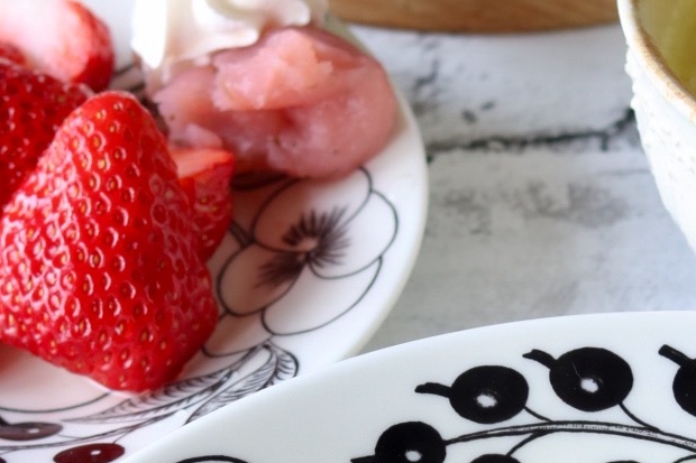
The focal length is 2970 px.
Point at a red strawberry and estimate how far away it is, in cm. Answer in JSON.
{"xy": [100, 255], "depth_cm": 46.3}
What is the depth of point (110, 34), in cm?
51.9
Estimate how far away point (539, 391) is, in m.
0.433
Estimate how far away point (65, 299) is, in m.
0.462
